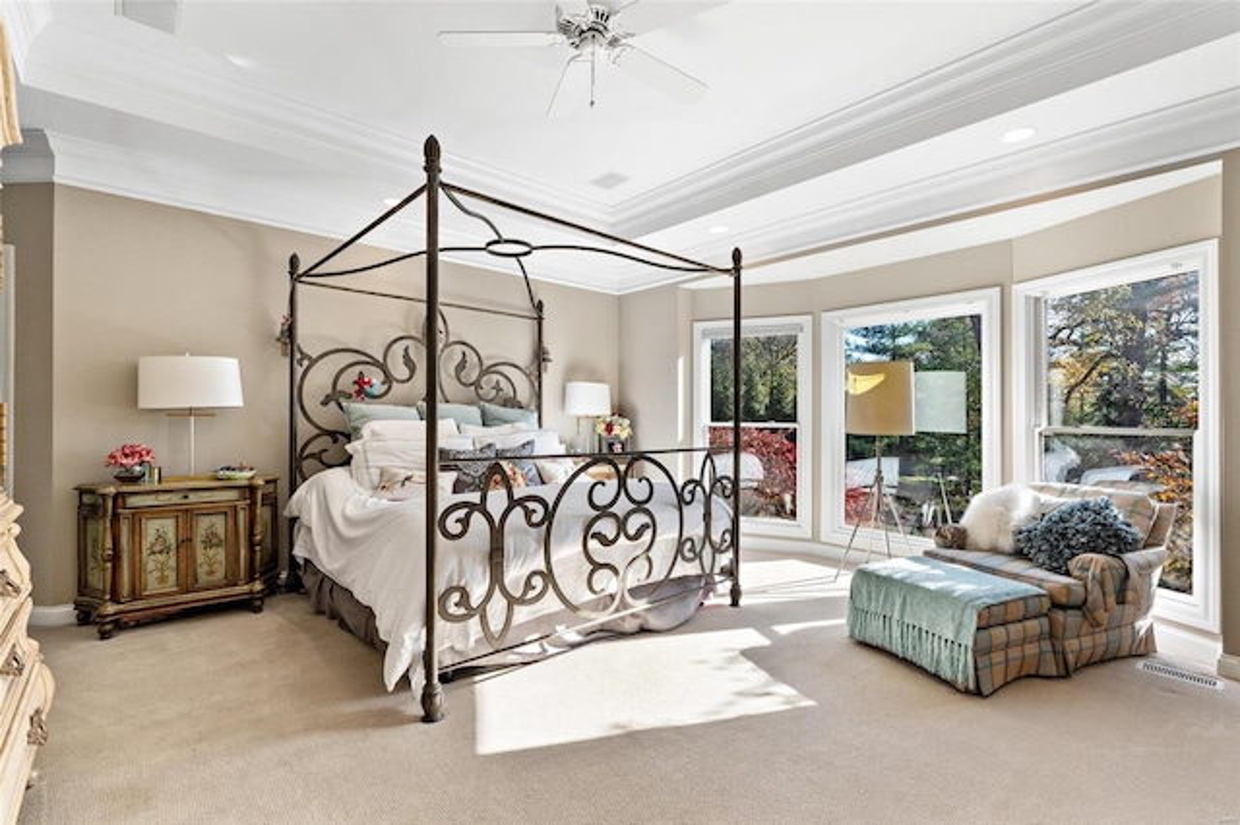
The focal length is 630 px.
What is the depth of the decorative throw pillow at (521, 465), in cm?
407.0
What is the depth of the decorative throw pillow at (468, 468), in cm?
354.5
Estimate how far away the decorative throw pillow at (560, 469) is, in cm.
415.6
